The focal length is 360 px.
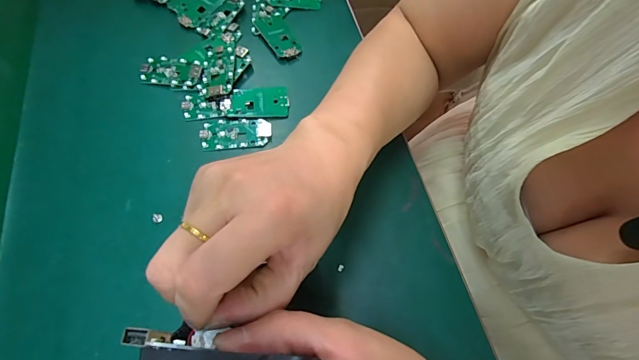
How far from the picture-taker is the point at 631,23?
150 mm

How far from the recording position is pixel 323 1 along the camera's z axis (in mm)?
416

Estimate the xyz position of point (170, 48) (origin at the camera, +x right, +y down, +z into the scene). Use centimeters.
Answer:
(-15.4, -13.7, 37.5)

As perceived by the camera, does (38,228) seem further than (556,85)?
Yes

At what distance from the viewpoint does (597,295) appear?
16.9 cm

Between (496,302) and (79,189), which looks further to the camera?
(79,189)

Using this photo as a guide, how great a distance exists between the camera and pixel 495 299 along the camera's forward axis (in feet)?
0.907

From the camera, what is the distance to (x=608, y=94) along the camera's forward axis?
157 mm

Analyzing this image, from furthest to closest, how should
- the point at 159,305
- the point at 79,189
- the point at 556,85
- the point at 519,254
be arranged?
the point at 79,189
the point at 159,305
the point at 519,254
the point at 556,85

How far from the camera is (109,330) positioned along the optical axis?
263 mm

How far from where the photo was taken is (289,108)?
349 mm

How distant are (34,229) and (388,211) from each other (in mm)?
290

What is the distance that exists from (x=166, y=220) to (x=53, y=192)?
0.104m

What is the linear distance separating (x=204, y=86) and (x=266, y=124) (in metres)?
0.076

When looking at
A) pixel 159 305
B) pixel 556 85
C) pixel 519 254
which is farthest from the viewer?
pixel 159 305

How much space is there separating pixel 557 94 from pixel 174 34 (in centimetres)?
36.3

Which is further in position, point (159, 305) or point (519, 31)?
point (159, 305)

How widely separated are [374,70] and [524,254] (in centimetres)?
15.6

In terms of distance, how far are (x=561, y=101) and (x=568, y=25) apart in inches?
1.43

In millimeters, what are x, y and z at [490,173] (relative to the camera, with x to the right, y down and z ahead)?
(102, -4, 217)

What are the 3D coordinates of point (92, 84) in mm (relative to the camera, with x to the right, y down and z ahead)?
(-226, -95, 361)

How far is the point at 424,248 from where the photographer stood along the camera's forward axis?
0.950ft

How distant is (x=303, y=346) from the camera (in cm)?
14.6
